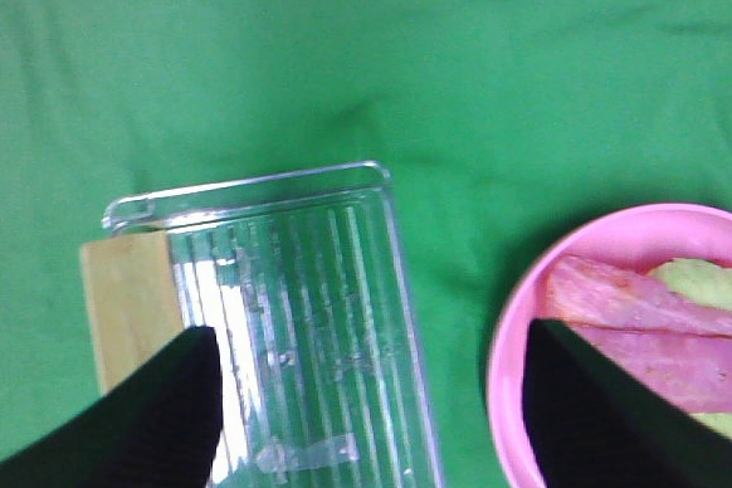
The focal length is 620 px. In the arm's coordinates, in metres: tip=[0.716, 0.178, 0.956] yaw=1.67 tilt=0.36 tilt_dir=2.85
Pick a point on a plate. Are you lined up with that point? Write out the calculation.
Plate: pixel (638, 239)
Going straight down, the gripper lands at: (304, 248)
Gap right in the picture: about 0.190 m
Gap up in the picture: about 0.006 m
Picture right, in the arm's axes = (cos(yaw), sin(yaw)) = (cos(1.67), sin(1.67)) = (-0.099, 0.995)
Picture up, in the arm's axes = (-sin(yaw), cos(yaw)) = (-0.995, -0.099)
Move = gap right * picture right + gap up * picture up = 0.190 * (-0.099, 0.995) + 0.006 * (-0.995, -0.099) = (-0.025, 0.188) m
New position = tip + move = (0.716, 0.178) + (-0.025, 0.188) = (0.691, 0.366) m
Length of the move = sqrt((-0.025)^2 + 0.188^2) = 0.190 m
Lined up (within 0.02 m)? 0.190 >= 0.02, so no
